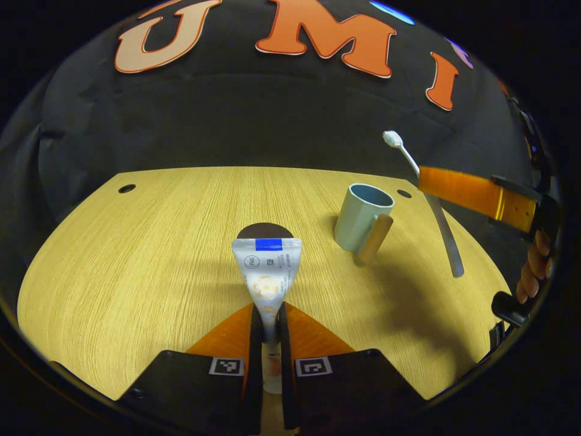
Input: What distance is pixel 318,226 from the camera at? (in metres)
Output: 0.35 metres.
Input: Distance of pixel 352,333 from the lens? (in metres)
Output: 0.18 metres.
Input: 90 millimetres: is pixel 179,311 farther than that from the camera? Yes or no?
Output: Yes.
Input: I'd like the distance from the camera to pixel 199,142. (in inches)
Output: 18 inches.
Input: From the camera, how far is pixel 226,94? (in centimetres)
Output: 37 centimetres.
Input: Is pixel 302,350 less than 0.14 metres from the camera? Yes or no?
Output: Yes.
